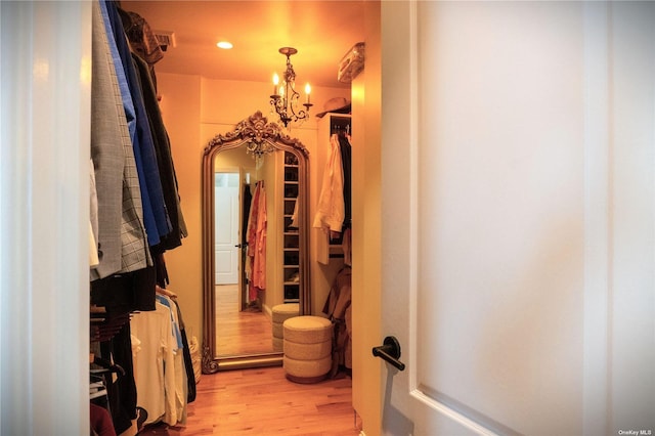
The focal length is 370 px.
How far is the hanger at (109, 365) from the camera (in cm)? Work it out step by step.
Opposite edges: (89, 357), (125, 374)
True size ~ 12.9 cm
Size in pixels = sqrt((125 - 89)**2 + (374 - 357)**2) = 40 px
Distance = focal length * true size / size in pixels = 370 * 12.9 / 40 = 119.3 cm
